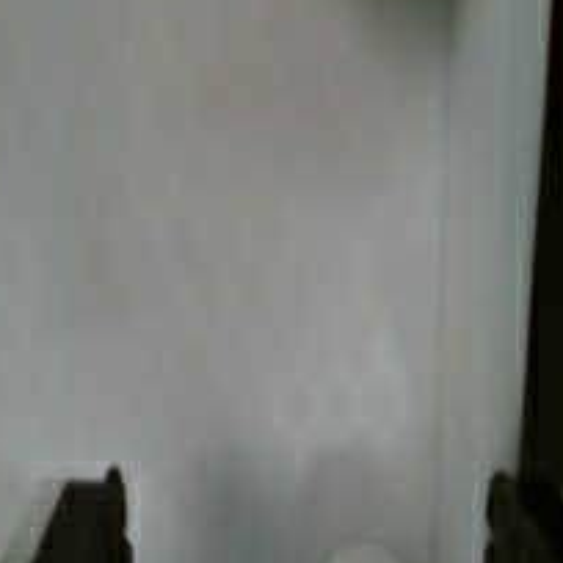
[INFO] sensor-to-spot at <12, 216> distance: 105 mm.
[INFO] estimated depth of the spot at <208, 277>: 107 mm.
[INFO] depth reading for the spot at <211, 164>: 102 mm.
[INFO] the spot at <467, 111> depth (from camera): 98 mm.
